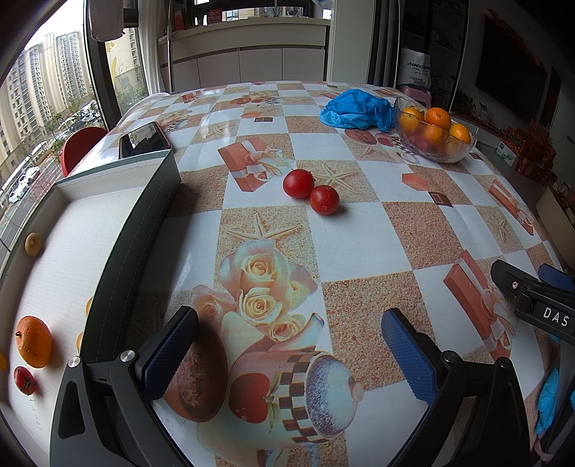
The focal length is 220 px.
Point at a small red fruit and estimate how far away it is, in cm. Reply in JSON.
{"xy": [324, 198], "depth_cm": 14.9}
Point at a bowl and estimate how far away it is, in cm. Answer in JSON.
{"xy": [434, 143], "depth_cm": 20.4}
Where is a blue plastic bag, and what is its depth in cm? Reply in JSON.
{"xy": [354, 109], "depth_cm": 25.4}
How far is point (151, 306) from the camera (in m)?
0.114
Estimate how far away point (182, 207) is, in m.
0.167
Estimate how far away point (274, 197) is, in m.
0.172
